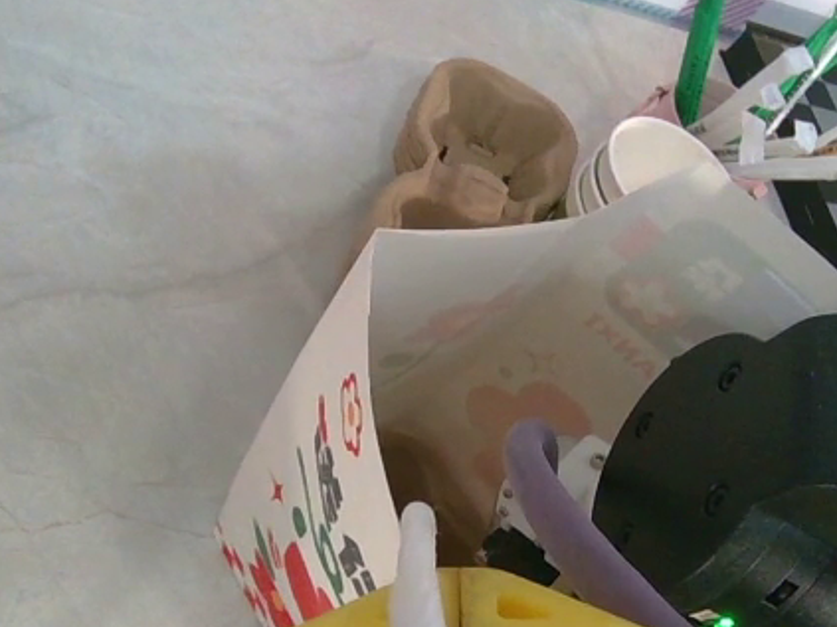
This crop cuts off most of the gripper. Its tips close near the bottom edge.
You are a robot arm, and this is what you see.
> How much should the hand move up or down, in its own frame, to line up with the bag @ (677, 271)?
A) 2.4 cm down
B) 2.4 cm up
A
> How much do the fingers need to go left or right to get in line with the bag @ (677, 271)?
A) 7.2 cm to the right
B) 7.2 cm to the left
A
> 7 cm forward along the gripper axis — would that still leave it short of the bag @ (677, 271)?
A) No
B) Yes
B
